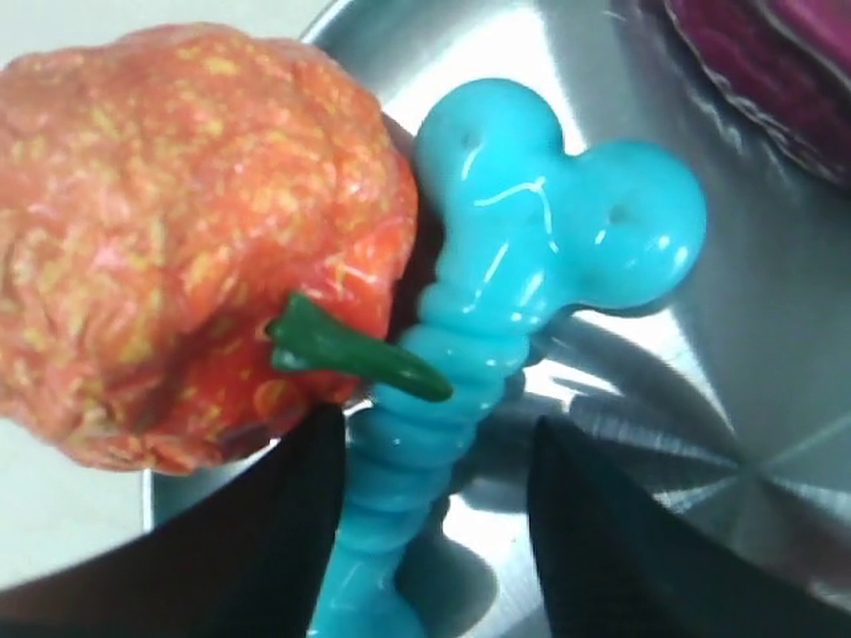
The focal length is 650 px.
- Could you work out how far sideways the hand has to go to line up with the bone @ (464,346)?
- 0.5 centimeters right to line up with the bone @ (464,346).
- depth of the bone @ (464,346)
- About 11.3 centimeters from the camera.
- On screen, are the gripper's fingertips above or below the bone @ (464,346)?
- The gripper's fingertips appear below the bone @ (464,346) in the camera image.
